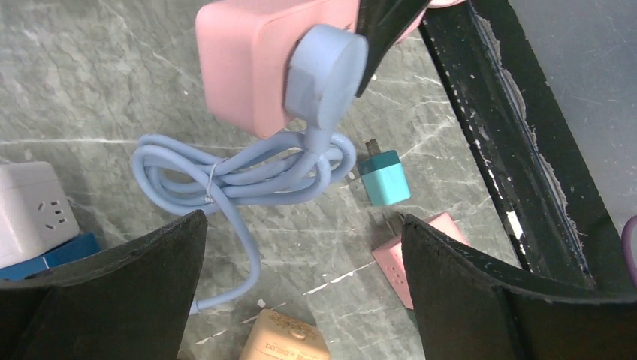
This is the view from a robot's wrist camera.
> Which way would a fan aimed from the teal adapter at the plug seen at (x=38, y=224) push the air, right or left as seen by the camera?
left
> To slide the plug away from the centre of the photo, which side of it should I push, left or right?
right
